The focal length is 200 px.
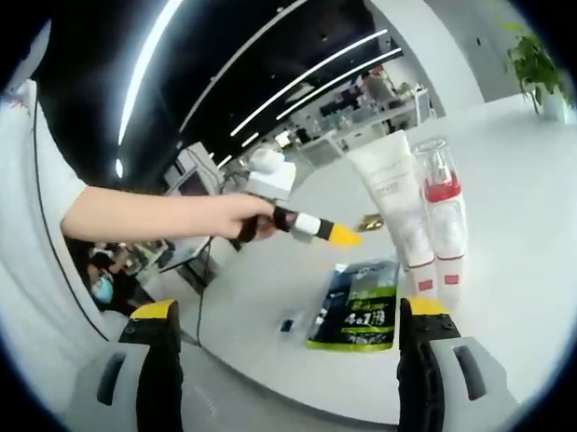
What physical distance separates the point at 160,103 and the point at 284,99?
4.597 metres

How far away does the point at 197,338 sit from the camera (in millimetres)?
370

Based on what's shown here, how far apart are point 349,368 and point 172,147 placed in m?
0.719

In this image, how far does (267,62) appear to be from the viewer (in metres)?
2.917

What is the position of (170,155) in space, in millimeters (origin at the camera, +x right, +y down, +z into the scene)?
(-411, -209, 575)

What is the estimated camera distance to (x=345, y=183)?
72.8 cm

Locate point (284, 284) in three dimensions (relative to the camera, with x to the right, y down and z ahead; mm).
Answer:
(-8, 143, 395)

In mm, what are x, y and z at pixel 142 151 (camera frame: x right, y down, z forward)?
(-629, -280, 645)

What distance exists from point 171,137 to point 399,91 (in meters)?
5.224

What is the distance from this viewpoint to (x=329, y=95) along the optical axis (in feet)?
13.589

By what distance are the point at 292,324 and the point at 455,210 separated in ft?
0.899

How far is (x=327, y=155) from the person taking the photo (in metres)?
2.114

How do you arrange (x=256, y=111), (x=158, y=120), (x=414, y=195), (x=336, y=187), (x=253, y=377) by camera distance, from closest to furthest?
(x=414, y=195), (x=253, y=377), (x=158, y=120), (x=336, y=187), (x=256, y=111)

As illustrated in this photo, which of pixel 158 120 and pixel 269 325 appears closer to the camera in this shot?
pixel 269 325

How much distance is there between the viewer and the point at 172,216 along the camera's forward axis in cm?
23.4

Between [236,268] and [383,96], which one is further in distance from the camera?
[383,96]

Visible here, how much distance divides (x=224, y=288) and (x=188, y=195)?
0.459 metres

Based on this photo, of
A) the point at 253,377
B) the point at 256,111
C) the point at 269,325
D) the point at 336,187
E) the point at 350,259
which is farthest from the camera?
the point at 256,111

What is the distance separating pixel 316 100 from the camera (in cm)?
427.2

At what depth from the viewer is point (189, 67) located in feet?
6.545

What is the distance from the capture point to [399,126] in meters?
3.258

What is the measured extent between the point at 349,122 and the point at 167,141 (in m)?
4.170

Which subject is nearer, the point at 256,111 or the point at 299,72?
the point at 299,72
